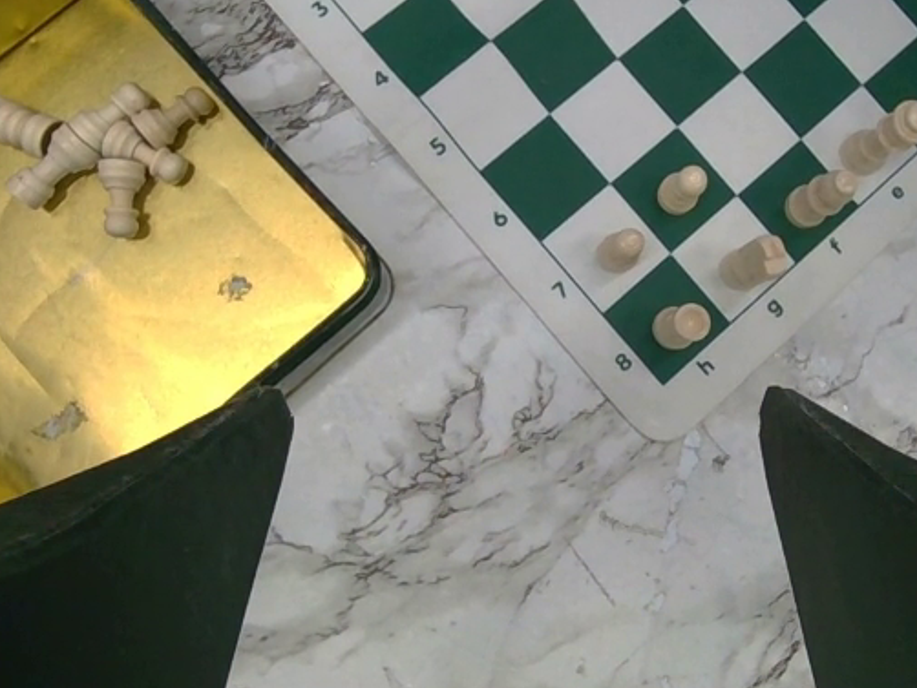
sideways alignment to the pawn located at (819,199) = right by 105 mm
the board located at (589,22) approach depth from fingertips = 214 mm
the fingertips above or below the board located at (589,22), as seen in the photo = below
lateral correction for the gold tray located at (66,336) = left
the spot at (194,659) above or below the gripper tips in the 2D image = below
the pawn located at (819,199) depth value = 295 mm
